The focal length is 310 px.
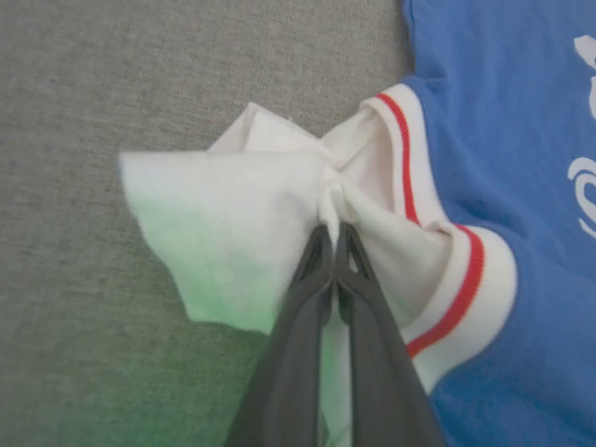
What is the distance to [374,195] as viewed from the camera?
4.05 inches

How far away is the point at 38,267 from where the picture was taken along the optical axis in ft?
0.28

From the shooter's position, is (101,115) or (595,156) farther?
(595,156)

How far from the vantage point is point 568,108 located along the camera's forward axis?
0.14 m

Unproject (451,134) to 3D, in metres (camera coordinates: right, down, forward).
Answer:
(0.057, -0.033, 0.107)

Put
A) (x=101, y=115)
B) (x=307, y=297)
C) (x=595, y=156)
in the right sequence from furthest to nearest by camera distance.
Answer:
(x=595, y=156)
(x=101, y=115)
(x=307, y=297)

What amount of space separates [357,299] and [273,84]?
0.08 metres

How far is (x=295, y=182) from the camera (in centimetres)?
9.4

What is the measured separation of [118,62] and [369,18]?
103 millimetres

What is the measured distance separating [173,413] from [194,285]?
0.04 meters

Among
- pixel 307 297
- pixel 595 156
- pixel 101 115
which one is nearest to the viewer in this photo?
pixel 307 297

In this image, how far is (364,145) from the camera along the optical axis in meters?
0.11

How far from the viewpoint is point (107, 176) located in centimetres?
9.5

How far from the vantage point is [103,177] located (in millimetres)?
94

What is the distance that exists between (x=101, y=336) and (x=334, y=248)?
0.07 m

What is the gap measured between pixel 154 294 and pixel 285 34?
0.11 metres

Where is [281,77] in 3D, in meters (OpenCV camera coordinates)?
(-0.006, -0.055, 0.112)

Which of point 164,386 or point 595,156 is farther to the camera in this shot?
point 595,156

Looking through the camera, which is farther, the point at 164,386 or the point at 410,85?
the point at 410,85

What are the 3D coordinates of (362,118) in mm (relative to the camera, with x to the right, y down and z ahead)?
(23, -38, 107)

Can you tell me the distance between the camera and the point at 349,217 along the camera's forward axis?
99mm

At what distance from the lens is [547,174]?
4.73 inches

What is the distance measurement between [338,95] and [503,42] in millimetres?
101
